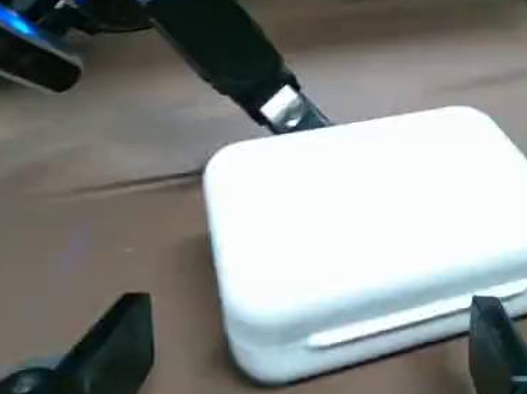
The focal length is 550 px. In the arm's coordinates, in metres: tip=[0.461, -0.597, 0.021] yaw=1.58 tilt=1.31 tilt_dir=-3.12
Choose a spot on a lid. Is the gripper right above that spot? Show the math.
Lid: at (343, 225)
Spot straight below the gripper: (314, 301)
Offset right in the image ≈ 0.009 m
Offset up in the image ≈ 0.012 m
Image right, in the arm's axes = (cos(yaw), sin(yaw)) = (cos(1.58), sin(1.58)) = (-0.009, 1.000)
Image up, in the arm's axes = (-sin(yaw), cos(yaw)) = (-1.000, -0.009)
Move = offset right × image right + offset up × image up = 0.009 × (-0.009, 1.000) + 0.012 × (-1.000, -0.009) = (-0.012, 0.009) m
Target = tip + move = (0.461, -0.597) + (-0.012, 0.009) = (0.449, -0.588) m
Distance to move = √((-0.012)² + 0.009²) = 0.015 m
Lined up (within 0.02 m)? 0.015 < 0.02, so yes
